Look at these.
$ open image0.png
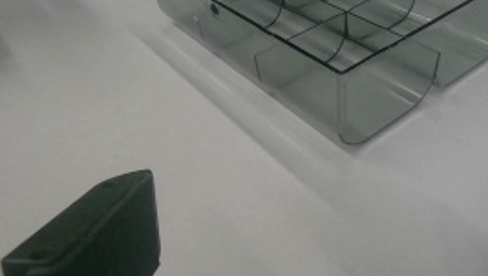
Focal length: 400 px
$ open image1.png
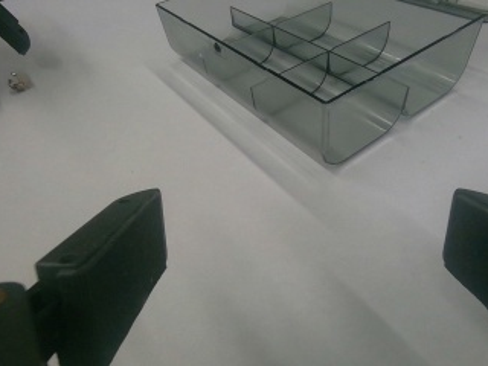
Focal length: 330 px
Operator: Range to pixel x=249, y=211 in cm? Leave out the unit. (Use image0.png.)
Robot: 15.9
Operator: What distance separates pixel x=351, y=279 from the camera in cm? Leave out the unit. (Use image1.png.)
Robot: 13.0
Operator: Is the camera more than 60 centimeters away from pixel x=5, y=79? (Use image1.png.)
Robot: no
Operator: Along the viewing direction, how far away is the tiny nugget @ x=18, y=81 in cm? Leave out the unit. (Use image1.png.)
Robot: 27.7
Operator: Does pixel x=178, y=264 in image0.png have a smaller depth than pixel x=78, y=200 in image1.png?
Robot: yes
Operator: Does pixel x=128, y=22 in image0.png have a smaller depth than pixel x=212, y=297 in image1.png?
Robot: no
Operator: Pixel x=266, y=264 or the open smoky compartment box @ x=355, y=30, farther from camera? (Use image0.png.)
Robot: open smoky compartment box @ x=355, y=30
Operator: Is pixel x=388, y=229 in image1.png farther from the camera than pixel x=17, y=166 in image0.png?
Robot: no
